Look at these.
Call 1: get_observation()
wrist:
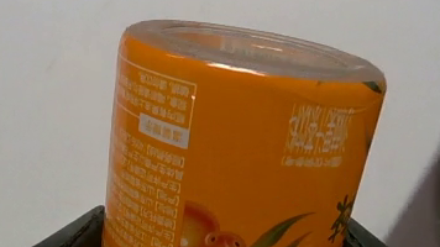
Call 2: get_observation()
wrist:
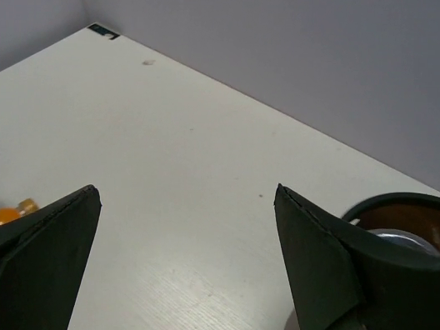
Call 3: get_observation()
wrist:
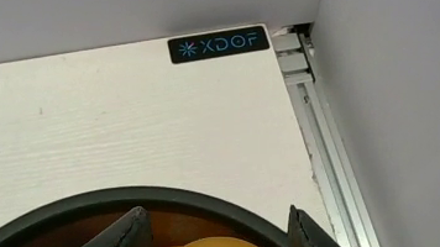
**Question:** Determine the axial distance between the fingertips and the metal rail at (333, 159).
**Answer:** 0.252 m

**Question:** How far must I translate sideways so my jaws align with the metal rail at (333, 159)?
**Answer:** right by 0.104 m

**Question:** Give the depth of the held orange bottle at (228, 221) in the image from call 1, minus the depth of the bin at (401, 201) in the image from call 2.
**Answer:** -0.216 m

